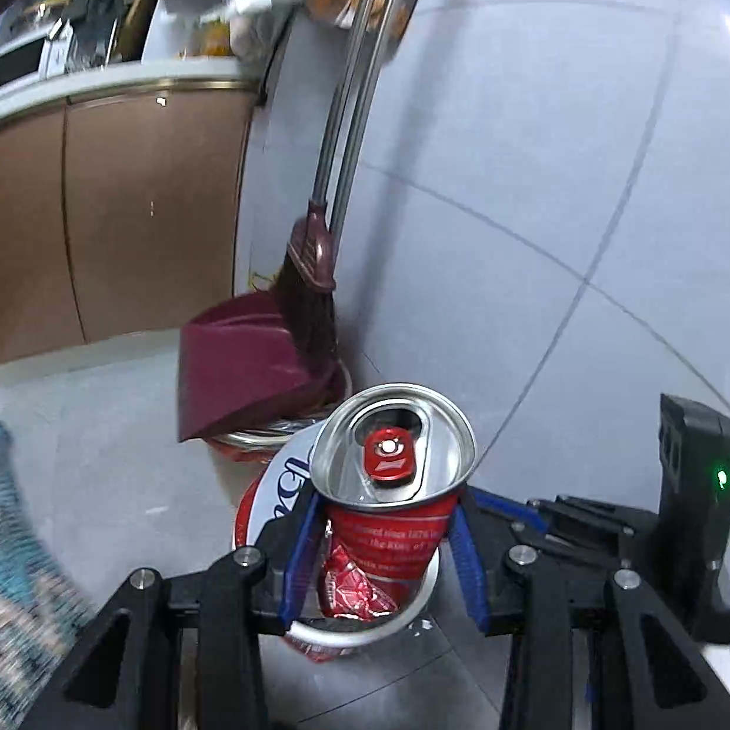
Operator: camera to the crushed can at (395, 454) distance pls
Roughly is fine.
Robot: 11cm
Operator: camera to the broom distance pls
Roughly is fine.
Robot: 45cm
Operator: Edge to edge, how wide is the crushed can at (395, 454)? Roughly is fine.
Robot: 5cm
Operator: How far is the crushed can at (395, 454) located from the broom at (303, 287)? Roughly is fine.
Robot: 39cm
